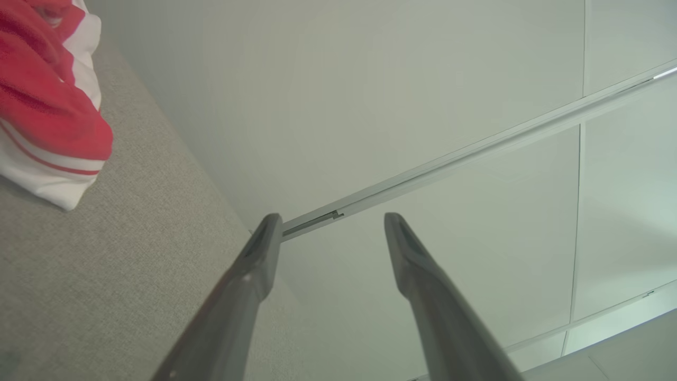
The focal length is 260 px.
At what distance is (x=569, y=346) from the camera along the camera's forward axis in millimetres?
1320

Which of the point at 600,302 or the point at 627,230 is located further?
the point at 600,302

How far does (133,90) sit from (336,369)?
64.6cm

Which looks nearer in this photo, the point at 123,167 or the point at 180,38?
the point at 123,167

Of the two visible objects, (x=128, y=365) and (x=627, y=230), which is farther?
(x=627, y=230)

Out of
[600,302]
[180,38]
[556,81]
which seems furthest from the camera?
[600,302]

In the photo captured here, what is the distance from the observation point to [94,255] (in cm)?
17.8

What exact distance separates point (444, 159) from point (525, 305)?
32.80 inches

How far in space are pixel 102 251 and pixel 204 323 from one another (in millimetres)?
185

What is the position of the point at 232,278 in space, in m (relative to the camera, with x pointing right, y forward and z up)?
(-0.031, 0.076, -0.023)

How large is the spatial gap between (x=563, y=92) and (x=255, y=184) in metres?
0.89

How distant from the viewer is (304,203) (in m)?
0.76

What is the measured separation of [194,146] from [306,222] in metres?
0.36

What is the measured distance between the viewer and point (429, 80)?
0.64 metres

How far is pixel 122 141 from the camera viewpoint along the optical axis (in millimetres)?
250

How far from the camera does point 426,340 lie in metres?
0.07

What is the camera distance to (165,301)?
0.22m

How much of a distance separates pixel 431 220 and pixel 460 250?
7.16 inches

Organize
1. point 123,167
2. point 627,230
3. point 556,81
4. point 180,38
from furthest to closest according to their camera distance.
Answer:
point 627,230, point 556,81, point 180,38, point 123,167

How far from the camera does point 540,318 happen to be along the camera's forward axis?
1146 millimetres

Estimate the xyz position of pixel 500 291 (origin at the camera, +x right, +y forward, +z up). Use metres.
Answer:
(0.656, 1.034, -0.363)

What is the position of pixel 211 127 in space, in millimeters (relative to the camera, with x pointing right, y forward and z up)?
(-306, 627, 182)

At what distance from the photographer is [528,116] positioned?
0.72 meters
